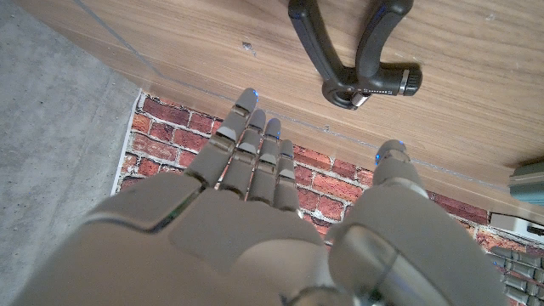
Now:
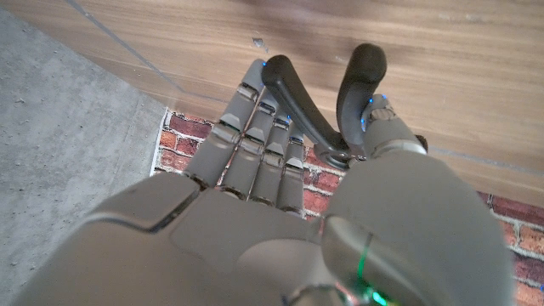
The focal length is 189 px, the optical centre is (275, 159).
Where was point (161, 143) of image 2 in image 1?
[134, 126]
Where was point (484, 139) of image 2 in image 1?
[428, 148]
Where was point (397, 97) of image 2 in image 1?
[366, 108]
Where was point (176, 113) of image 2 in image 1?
[150, 96]
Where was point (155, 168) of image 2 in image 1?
[126, 152]
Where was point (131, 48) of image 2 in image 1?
[109, 27]
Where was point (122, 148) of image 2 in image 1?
[89, 129]
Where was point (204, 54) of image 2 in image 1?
[191, 47]
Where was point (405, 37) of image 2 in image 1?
hidden
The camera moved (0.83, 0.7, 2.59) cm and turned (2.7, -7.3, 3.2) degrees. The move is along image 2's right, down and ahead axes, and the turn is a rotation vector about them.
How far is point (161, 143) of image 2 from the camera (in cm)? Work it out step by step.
In image 1: (134, 126)
Lens distortion: small
Without the rotation = (134, 126) rotated by (-2.7, 7.3, -3.2) degrees = (168, 144)
Parallax in x = 168 - 161 = 7 px, too small to triangulate
Estimated depth ≈ 70.5 cm
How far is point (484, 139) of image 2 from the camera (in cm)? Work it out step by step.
In image 1: (428, 148)
Lens distortion: small
Without the rotation = (428, 148) rotated by (-2.7, 7.3, -3.2) degrees = (471, 146)
Parallax in x = 471 - 484 = -13 px
Pixels from centre = 471 - 275 = 196 px
Depth = (focal length * move right - pixels from centre * move ahead) / parallax = (189 * 0.83 - 196 * 2.59) / (-13) = (156.87 - 507.64) / (-13) = -350.77 / (-13) = 27.0 cm
